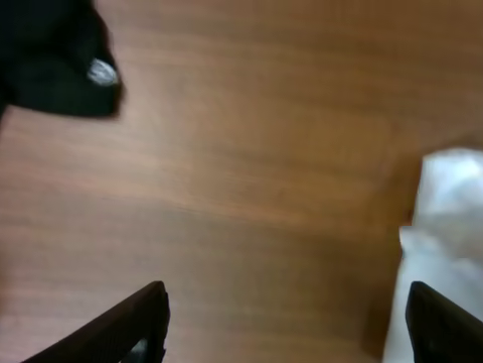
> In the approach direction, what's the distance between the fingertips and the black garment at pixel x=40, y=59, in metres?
0.169 m
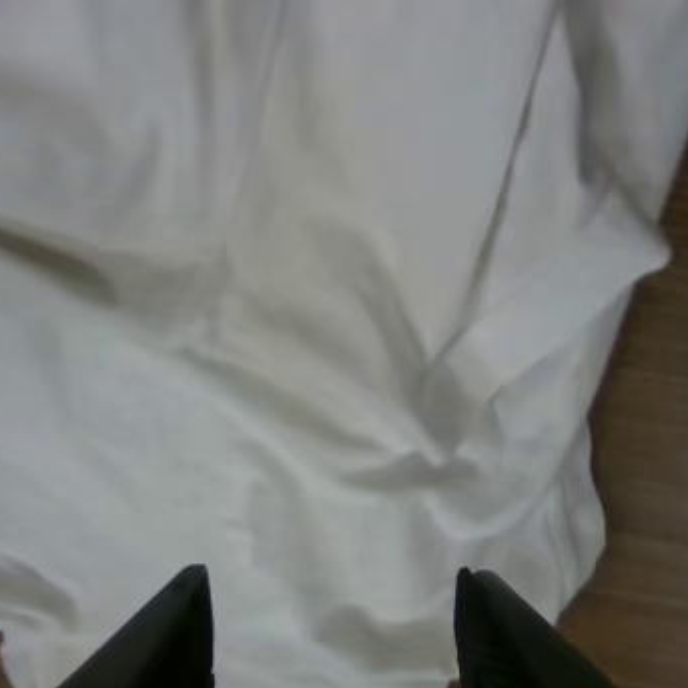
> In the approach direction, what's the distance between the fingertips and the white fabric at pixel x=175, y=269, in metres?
0.139 m
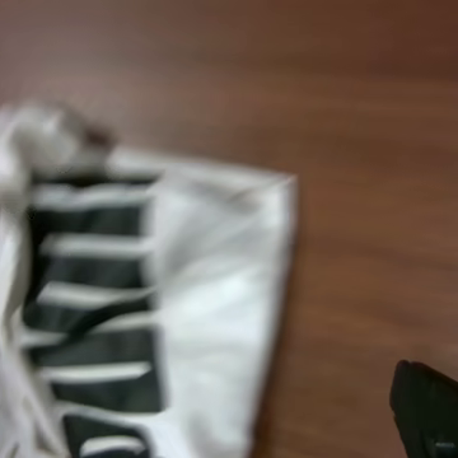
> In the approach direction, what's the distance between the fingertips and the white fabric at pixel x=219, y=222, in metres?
0.167 m
